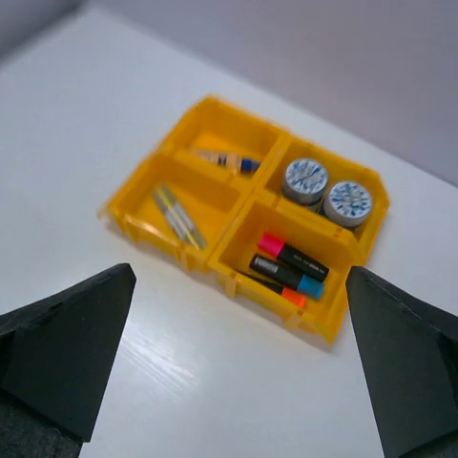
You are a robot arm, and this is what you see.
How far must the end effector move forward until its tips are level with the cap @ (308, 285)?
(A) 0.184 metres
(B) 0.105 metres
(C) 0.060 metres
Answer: A
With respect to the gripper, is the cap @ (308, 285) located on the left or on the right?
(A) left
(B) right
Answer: B
